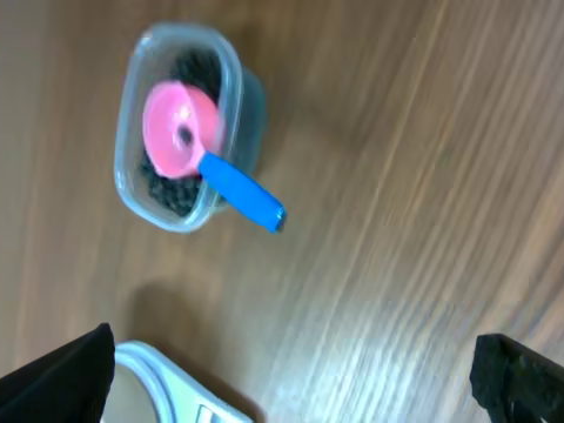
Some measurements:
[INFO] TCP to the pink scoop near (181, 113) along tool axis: 24.1 cm
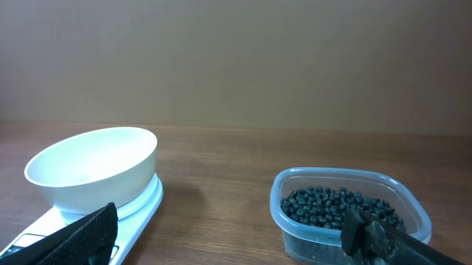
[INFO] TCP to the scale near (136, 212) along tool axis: 18.4 cm
